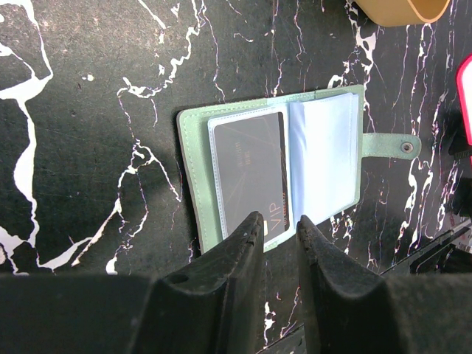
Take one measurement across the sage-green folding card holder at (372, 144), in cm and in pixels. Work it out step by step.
Actual size ≈ 9.7 cm
Opposite edges: (290, 94), (316, 222)
Apparent size = sqrt((316 - 290)^2 + (222 - 94)^2) = 131 px
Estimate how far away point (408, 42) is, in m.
0.295
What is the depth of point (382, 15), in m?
0.229
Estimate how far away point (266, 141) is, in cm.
19.9
